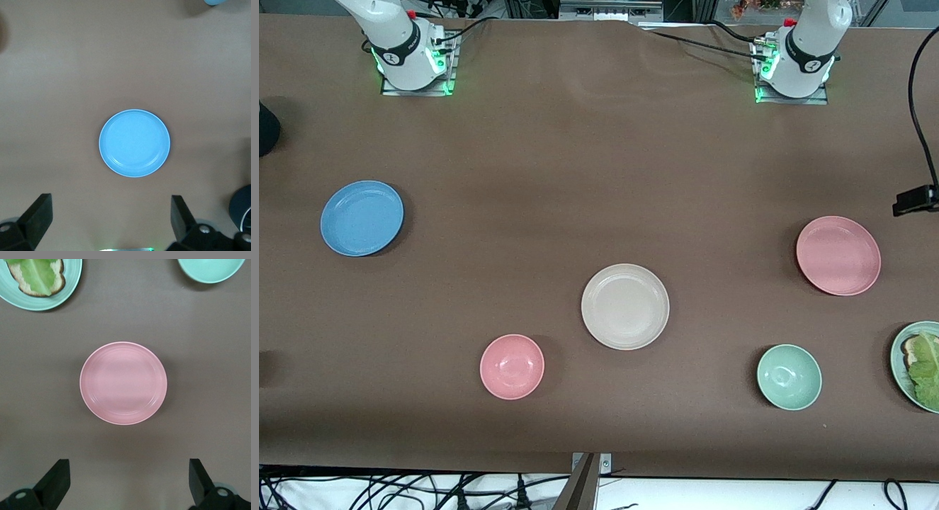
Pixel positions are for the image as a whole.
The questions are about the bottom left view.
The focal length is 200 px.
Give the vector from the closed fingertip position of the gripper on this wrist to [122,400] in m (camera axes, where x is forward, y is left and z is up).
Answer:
(0.337, 0.010, 0.024)

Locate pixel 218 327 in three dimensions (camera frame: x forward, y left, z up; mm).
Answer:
(442, -211, 129)

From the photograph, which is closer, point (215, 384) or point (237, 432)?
point (215, 384)

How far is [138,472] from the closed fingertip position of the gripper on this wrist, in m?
0.440

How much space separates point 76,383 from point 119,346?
138mm

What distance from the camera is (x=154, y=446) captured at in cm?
53.7

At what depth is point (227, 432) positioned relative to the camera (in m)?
0.516

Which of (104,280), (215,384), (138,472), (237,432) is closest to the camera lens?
(104,280)

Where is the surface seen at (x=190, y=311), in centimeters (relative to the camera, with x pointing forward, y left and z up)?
(43.5, -14.3, 16.2)

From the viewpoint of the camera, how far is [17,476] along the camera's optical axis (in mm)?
581

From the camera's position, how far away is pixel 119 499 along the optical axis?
59.4 centimetres

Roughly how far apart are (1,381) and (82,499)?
39.4cm

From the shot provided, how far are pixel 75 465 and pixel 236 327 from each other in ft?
1.762

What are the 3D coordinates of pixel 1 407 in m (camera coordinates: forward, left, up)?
(0.521, 0.304, -0.057)

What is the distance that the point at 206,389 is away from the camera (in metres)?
0.485

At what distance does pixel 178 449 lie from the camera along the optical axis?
0.536m

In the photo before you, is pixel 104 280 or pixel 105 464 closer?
pixel 104 280

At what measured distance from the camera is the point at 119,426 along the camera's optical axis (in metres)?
0.524

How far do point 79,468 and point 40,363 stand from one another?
299 millimetres

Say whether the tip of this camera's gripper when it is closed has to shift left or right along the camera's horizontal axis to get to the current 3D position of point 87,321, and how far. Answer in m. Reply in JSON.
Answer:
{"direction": "left", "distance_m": 0.087}

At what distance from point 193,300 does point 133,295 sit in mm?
129

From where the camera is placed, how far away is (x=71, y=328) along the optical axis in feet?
1.505

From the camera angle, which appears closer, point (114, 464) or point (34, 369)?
point (34, 369)

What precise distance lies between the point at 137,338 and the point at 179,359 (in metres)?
0.109

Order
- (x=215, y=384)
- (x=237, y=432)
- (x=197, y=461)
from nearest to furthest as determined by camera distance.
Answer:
(x=197, y=461)
(x=215, y=384)
(x=237, y=432)

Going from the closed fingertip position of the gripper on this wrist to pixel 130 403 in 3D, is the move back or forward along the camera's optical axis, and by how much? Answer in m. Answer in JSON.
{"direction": "forward", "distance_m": 0.337}

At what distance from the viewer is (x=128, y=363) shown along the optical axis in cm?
47.3
